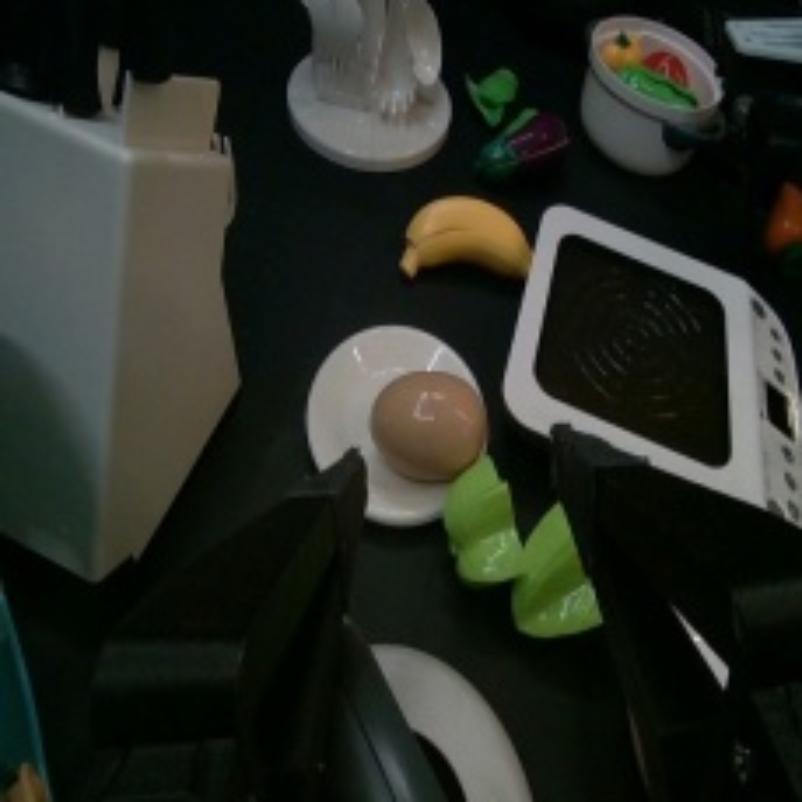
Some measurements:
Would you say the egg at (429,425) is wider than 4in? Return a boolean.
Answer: false
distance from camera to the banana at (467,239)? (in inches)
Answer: about 13in
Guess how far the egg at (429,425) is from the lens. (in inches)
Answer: about 10in
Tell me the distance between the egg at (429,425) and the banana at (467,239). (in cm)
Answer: about 11cm
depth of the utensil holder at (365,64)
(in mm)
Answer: about 375mm
